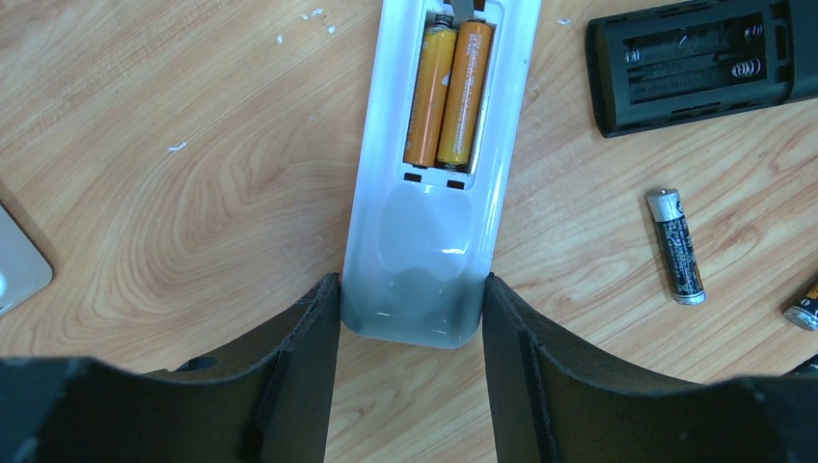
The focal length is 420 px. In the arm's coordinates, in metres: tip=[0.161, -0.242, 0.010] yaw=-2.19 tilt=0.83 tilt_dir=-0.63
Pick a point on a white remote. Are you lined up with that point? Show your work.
White remote: pixel (24, 265)
Spot straight below the gripper: (412, 284)
Gap right in the picture: about -0.130 m
Gap up in the picture: about 0.005 m
Picture right, in the arm's axes = (cos(yaw), sin(yaw)) = (cos(-2.19), sin(-2.19)) = (-0.580, -0.814)
Picture up, in the arm's axes = (-sin(yaw), cos(yaw)) = (0.814, -0.580)
Move = gap right * picture right + gap up * picture up = -0.130 * (-0.580, -0.814) + 0.005 * (0.814, -0.580) = (0.079, 0.103) m
Target = tip + move = (0.161, -0.242) + (0.079, 0.103) = (0.240, -0.139) m
Length of the move = sqrt(0.079^2 + 0.103^2) = 0.130 m
Lined up (within 0.02 m)? 0.130 >= 0.02, so no
